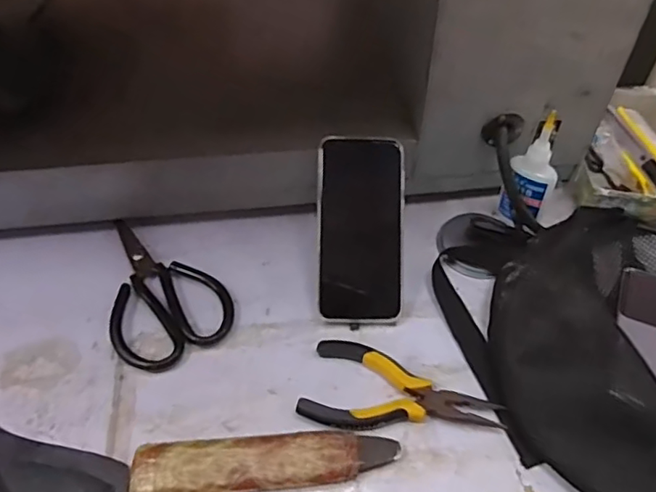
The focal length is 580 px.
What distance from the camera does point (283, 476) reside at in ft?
1.357

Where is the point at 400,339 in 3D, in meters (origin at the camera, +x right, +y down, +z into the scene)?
(0.064, 0.081, 0.498)

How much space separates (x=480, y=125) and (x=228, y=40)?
0.303m

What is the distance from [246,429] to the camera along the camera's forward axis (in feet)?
1.485

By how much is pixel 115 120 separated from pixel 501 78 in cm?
35.7

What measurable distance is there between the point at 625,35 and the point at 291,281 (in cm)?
36.1

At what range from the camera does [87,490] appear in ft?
1.361

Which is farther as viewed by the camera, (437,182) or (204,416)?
(437,182)

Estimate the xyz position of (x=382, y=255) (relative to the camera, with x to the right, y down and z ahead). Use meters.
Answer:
(0.048, 0.009, 0.508)

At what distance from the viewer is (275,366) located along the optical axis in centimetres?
48.4

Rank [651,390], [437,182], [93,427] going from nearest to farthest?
[651,390] < [93,427] < [437,182]

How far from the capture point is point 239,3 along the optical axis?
698 mm

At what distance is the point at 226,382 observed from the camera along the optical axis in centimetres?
47.5

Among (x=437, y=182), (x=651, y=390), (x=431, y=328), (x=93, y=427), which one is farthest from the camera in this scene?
(x=437, y=182)

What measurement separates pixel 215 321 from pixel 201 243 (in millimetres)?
93

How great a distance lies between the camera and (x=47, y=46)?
592mm

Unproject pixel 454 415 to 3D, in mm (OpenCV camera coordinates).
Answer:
(98, 131, 441)

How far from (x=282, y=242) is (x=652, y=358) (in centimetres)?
34.2

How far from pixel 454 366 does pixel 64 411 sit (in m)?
0.313

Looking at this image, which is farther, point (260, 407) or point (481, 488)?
point (260, 407)

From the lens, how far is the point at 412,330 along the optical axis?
503 millimetres

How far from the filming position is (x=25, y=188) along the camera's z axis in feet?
1.773

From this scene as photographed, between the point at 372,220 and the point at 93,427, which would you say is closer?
the point at 93,427
